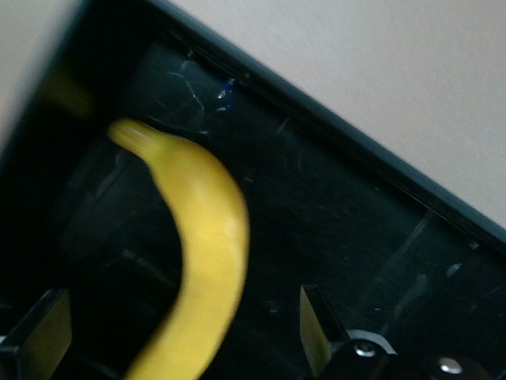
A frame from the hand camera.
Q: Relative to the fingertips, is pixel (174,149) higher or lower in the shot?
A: higher
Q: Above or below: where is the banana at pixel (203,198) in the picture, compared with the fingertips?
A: above
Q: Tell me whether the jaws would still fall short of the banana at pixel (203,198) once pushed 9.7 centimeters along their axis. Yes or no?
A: no
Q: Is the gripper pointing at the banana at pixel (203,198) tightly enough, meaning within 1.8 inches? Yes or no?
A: yes
